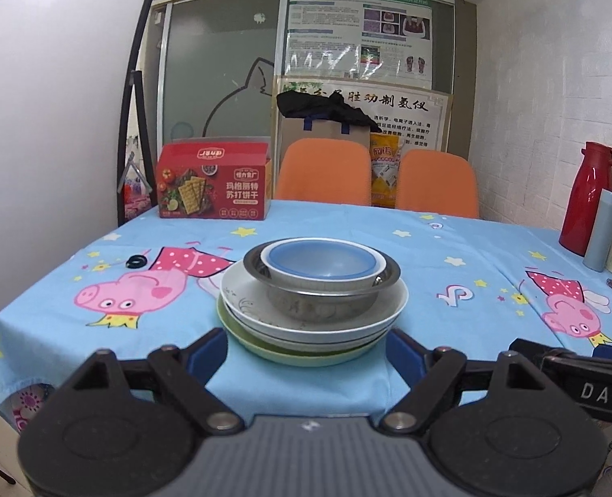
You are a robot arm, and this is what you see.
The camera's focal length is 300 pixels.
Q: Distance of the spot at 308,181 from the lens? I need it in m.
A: 1.132 m.
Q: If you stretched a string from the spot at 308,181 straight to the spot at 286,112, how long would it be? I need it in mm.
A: 448 mm.
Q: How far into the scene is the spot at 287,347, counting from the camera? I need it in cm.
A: 22.6 cm.
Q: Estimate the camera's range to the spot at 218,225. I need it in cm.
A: 55.2 cm.
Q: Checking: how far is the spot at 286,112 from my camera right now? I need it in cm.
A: 133.1 cm.
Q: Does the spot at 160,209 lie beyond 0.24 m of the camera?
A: Yes.
